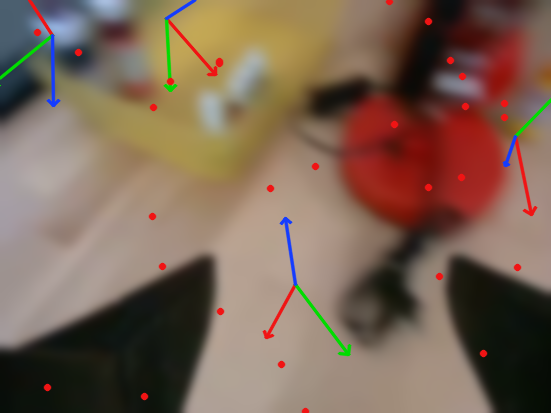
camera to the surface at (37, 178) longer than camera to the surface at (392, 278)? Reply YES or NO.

YES.

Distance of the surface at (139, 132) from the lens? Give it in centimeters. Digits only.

32.1

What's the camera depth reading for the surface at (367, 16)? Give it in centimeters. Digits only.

50.1

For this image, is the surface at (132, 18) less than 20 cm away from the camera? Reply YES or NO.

NO.

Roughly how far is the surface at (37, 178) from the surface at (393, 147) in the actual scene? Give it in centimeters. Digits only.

30.7

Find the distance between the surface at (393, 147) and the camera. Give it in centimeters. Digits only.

32.7

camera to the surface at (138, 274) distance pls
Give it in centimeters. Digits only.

28.9

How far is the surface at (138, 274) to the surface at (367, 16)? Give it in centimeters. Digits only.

43.1

